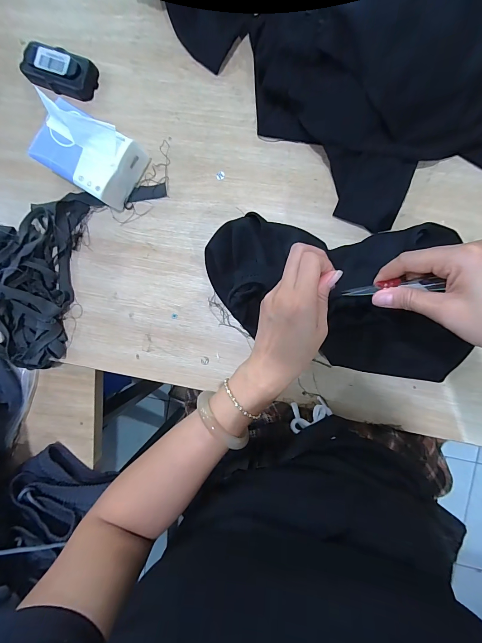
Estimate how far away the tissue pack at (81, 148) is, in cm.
38.7
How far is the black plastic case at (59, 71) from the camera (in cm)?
41.5
